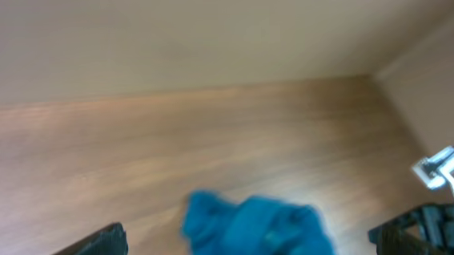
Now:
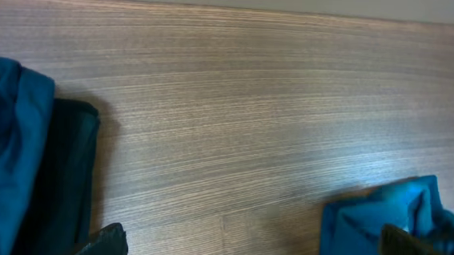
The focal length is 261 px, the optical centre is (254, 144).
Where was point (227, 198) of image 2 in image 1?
out of view
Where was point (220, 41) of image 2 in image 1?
[42, 133]
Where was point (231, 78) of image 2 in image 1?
[53, 162]
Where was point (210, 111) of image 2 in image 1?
[29, 197]
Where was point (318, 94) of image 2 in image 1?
[145, 159]
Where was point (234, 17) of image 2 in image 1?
[57, 110]
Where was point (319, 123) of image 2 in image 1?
[147, 184]
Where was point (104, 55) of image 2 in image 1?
out of view
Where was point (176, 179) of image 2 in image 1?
out of view
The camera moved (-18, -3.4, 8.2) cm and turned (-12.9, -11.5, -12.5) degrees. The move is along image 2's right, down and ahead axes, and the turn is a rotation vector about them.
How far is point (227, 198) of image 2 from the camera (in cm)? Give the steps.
Same point in image 1: out of view, so can't triangulate
Estimated depth ≈ 31.5 cm
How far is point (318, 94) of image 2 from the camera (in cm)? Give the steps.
Same point in image 1: (145, 159)
Lens distortion: small
Without the rotation = (145, 159) rotated by (12.9, 11.5, 12.5) degrees = (206, 83)
Parallax in x = 206 − 318 = -112 px
Pixels from centre = 206 − 254 = -48 px
Depth = (focal length × move right − pixels from centre × move ahead) ÷ parallax = (261 × (-18) − (-48) × 8.2) ÷ (-112) = (-4698 − (-393.6)) ÷ (-112) = -4304.4 ÷ (-112) = 38.4 cm
